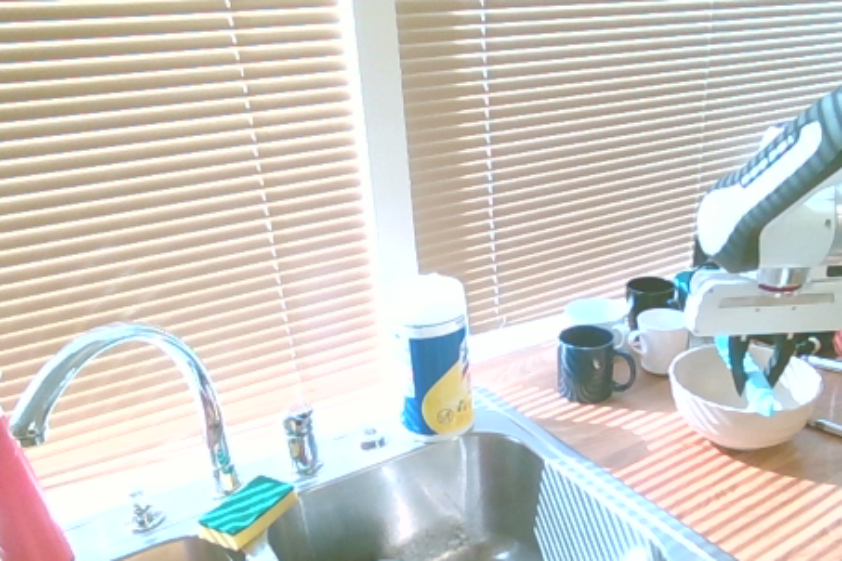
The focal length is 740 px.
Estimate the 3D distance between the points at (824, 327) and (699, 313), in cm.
15.6
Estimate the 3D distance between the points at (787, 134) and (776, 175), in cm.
3.5
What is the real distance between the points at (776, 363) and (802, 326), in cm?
6.5
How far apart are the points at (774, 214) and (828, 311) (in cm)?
29.1
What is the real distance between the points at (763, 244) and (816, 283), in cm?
19.4
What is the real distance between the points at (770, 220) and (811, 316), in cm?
27.4
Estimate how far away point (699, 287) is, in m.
0.870
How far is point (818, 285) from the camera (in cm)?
85.1
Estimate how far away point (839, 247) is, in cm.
71.3
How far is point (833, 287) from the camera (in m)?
0.854
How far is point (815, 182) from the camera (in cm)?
59.7
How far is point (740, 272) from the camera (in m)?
0.735
